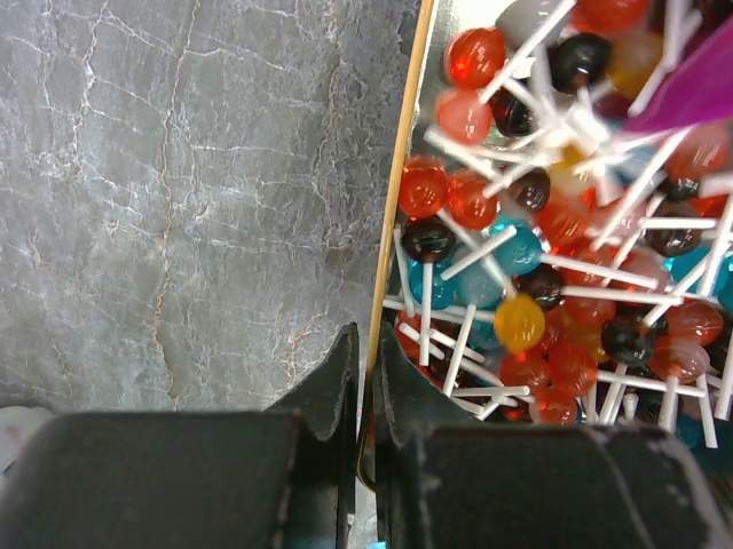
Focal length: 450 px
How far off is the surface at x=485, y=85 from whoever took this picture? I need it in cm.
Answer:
12.2 cm
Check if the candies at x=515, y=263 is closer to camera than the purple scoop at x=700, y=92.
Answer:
no
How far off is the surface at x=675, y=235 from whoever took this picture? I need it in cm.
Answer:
12.5 cm
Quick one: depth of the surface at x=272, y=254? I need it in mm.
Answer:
168 mm
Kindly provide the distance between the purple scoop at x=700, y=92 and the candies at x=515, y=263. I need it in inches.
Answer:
2.4 in
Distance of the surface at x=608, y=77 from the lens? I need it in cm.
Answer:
11.4 cm
